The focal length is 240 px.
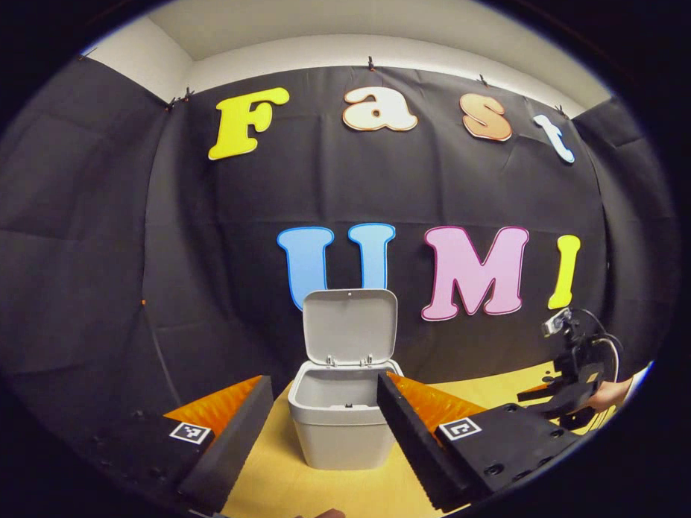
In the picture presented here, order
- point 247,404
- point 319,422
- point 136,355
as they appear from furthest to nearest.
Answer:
point 136,355, point 319,422, point 247,404

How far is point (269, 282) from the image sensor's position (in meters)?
0.720

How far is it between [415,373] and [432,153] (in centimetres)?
84.5

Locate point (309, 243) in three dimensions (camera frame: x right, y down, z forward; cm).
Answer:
(-10.4, -5.2, 68.8)

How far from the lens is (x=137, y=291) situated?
57.0 cm

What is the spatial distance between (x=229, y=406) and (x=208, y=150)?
927mm

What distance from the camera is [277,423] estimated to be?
52.5cm

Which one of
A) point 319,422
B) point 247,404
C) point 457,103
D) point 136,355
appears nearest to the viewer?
point 247,404

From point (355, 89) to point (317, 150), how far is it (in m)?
0.340

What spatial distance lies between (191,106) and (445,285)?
4.299 ft

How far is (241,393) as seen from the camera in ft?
0.339

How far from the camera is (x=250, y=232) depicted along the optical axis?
0.703 m

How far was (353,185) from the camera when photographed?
0.677 meters

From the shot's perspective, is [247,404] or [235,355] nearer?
[247,404]

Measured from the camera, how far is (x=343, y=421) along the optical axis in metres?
0.284

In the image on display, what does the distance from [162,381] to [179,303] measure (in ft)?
1.181

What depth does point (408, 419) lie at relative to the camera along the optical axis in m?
0.080

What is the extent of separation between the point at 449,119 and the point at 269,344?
1.109 m

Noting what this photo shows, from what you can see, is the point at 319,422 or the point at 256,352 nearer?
the point at 319,422

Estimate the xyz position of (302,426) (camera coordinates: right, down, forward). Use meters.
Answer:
(-0.062, 0.306, 0.289)

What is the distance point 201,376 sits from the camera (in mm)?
652

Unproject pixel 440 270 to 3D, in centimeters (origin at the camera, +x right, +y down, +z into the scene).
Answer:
(28.3, 3.8, 66.7)

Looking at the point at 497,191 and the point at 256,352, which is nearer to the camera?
the point at 497,191
